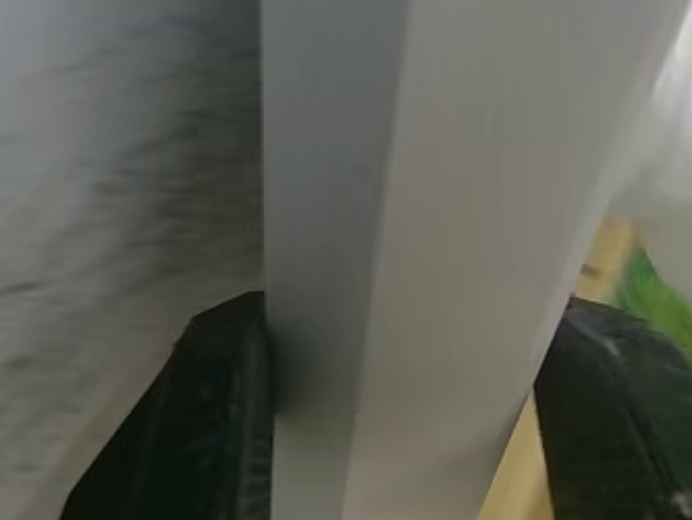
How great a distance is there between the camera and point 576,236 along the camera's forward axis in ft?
0.231

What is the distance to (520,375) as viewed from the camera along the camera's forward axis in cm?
8.2

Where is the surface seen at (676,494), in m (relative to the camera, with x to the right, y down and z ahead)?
(0.025, 0.017, 0.062)

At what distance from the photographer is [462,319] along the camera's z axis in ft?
0.250

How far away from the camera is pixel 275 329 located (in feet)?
0.276

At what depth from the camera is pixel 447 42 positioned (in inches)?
2.29

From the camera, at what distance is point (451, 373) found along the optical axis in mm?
82

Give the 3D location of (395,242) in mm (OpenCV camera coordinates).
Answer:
(4, -2, 70)

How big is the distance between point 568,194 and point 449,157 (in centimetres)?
1.1

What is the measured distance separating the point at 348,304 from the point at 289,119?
19mm

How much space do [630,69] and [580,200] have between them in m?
0.011

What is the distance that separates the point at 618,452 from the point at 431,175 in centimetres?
2.7

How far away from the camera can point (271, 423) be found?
8.3 centimetres

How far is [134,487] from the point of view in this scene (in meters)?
0.065

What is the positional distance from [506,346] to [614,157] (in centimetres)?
2.1

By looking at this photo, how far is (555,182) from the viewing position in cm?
6.6

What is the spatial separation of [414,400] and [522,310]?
1.7 centimetres

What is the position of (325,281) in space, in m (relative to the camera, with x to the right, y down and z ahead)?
(-0.002, 0.002, 0.076)
